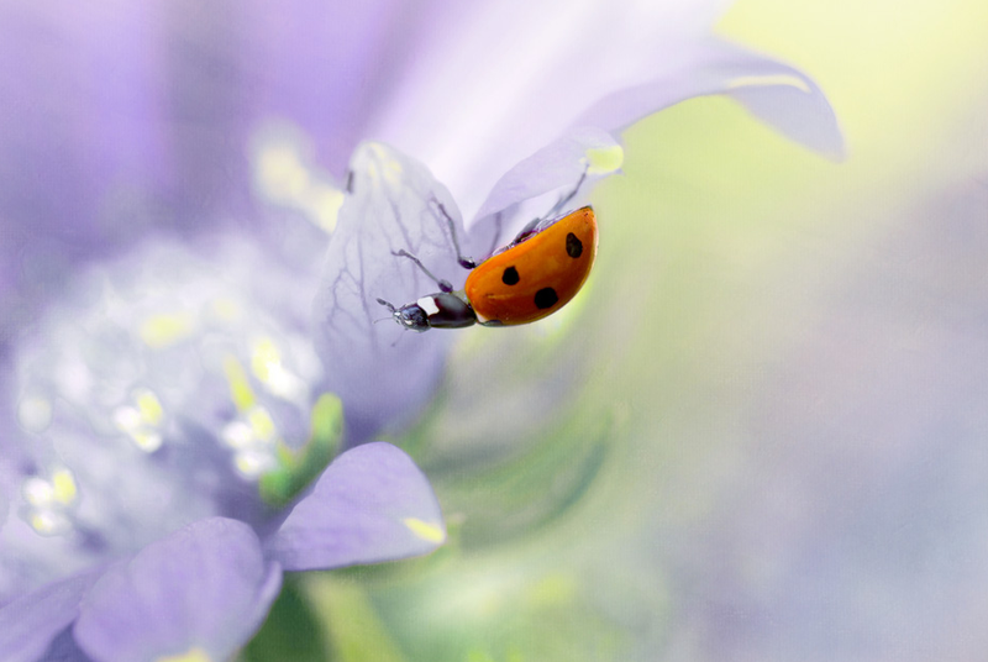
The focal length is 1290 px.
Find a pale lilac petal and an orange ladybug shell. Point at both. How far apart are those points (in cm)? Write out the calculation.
Pale lilac petal: pixel (376, 272), depth: about 4.9 cm
Orange ladybug shell: pixel (535, 272), depth: about 4.9 cm
Difference across the image: about 0.6 cm
Depth difference = 4.9 - 4.9 = 0.0 cm
Straight-line distance = sqrt(difference across the image^2 + depth difference^2) = sqrt(0.6^2 + 0.0^2) = 0.6 cm
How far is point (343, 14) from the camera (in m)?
0.051
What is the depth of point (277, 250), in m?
0.051
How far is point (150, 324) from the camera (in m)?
0.049
